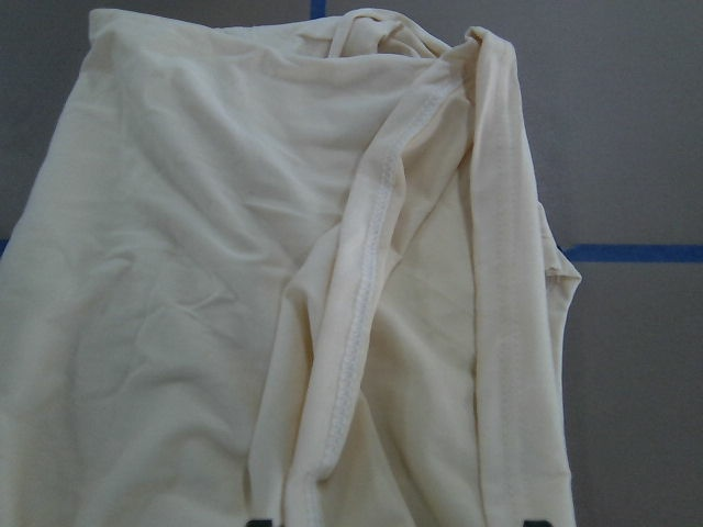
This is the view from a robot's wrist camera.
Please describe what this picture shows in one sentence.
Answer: The picture shows a loosely folded, cream-coloured cloth item with stitched edges lying on a grey surface marked with blue lines.
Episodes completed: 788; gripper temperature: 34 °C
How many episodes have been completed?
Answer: A total of 788 episodes have been completed.
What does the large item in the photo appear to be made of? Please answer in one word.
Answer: Fabric
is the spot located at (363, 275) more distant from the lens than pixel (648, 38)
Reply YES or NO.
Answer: NO.
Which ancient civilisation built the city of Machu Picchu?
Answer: Machu Picchu was built by the Inca civilisation.
